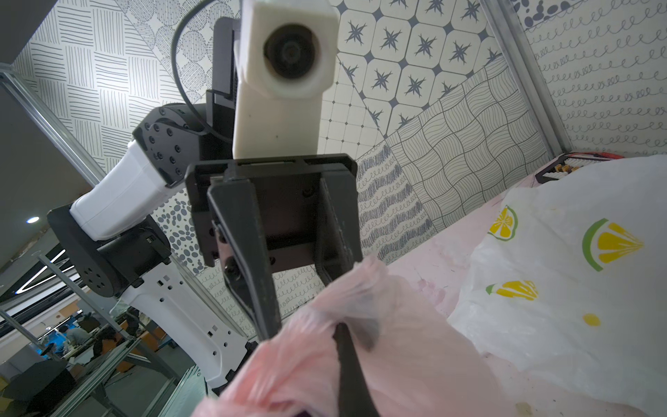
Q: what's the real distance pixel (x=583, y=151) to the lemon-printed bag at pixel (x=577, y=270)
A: approx 379mm
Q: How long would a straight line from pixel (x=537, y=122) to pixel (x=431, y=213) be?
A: I'd say 312mm.
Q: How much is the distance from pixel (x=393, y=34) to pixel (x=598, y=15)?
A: About 333mm, straight-line.
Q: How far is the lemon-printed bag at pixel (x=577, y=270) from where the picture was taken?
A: 308mm.
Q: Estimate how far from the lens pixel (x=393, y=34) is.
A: It's roughly 527mm from the lens.
